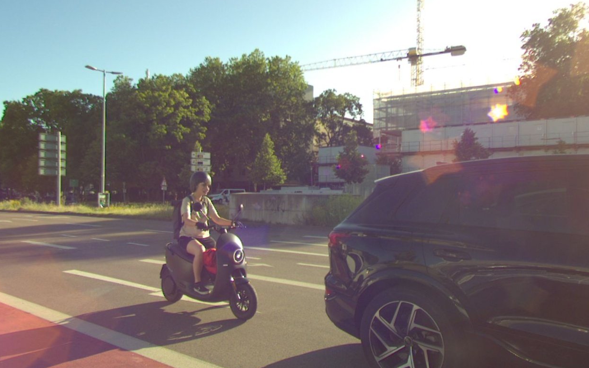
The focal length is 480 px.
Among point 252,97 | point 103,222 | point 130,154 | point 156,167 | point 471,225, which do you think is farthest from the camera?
point 252,97

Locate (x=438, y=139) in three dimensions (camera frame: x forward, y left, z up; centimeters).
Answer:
(5184, -1559, 475)

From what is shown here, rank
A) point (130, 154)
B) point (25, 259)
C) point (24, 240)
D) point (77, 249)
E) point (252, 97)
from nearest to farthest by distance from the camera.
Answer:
point (25, 259) < point (77, 249) < point (24, 240) < point (130, 154) < point (252, 97)

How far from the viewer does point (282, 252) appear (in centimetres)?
1080

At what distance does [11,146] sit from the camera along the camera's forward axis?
3075 inches

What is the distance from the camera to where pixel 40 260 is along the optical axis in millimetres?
10154

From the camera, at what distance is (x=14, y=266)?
31.0ft

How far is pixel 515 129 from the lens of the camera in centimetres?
4699

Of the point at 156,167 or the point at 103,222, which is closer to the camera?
the point at 103,222

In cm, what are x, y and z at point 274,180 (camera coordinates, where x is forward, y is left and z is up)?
(4093, 172, 27)

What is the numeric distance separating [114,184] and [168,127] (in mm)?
10982

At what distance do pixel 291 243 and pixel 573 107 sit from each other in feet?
156

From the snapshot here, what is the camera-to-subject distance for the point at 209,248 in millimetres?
5802

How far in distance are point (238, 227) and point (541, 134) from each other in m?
46.9

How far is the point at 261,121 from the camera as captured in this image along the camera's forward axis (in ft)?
239

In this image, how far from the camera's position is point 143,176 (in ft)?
200

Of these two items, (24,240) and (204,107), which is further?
(204,107)

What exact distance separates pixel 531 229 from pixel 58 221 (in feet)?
80.0

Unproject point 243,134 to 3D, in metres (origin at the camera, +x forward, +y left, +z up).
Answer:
(74.86, 8.15, 7.54)

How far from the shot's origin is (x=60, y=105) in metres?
74.6

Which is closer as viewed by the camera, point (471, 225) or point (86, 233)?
point (471, 225)

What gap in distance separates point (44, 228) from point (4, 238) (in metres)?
4.08

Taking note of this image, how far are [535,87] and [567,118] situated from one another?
56.6 feet
